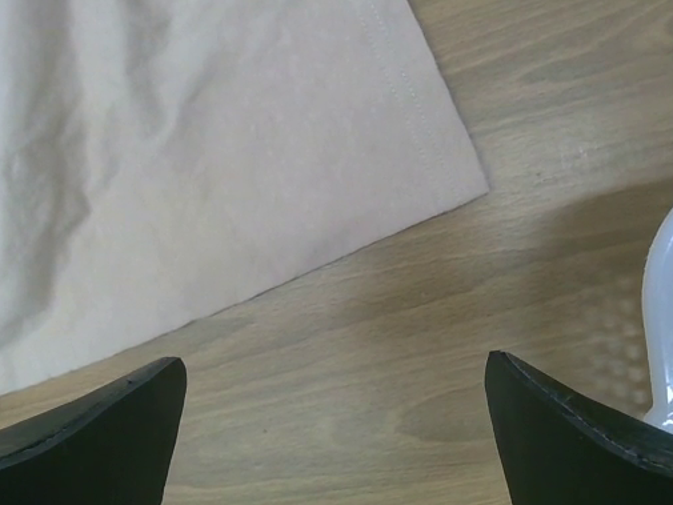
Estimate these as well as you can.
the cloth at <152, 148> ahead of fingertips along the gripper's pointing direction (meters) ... 0.140
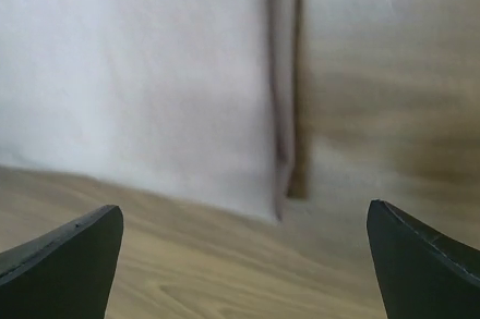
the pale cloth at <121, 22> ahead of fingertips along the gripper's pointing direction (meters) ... 0.107
